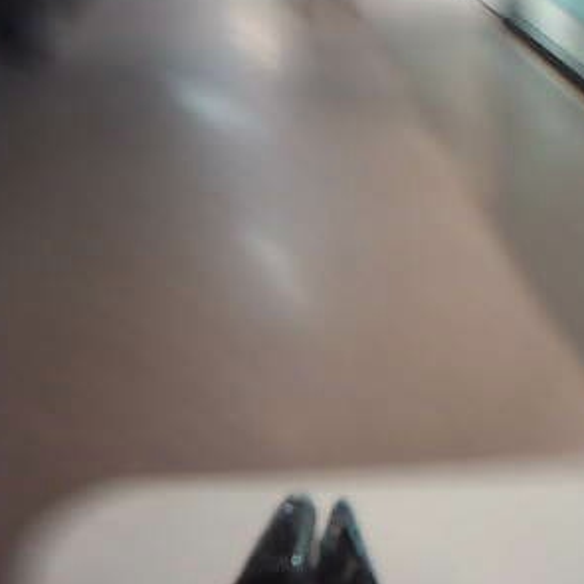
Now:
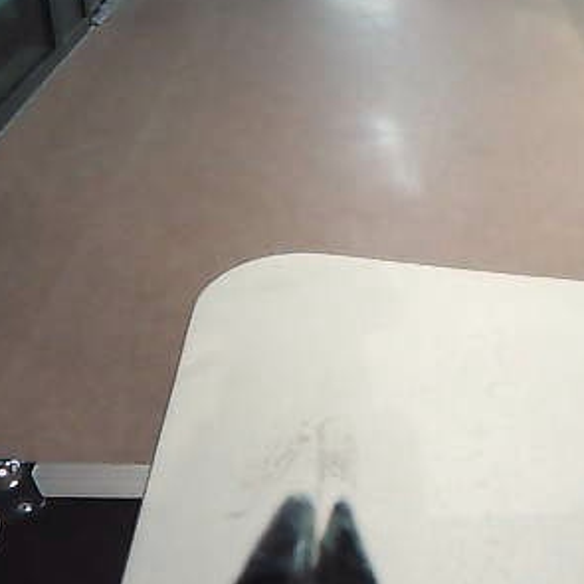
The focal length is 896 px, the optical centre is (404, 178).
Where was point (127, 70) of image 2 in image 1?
out of view
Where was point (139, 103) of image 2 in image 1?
[2, 264]
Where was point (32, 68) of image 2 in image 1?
out of view
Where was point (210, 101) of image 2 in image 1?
[79, 253]
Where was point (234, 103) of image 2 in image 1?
[104, 252]
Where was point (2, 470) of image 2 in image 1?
out of view
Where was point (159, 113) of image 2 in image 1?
[24, 273]
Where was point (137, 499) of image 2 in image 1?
out of view
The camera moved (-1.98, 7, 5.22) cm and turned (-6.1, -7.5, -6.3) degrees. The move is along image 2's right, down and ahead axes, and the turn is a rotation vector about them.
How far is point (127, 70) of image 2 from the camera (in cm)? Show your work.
In image 1: out of view, so can't triangulate
Depth by eye ≈ 254.7 cm
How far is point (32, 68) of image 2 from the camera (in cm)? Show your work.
In image 1: out of view, so can't triangulate
Depth by eye ≈ 239.7 cm
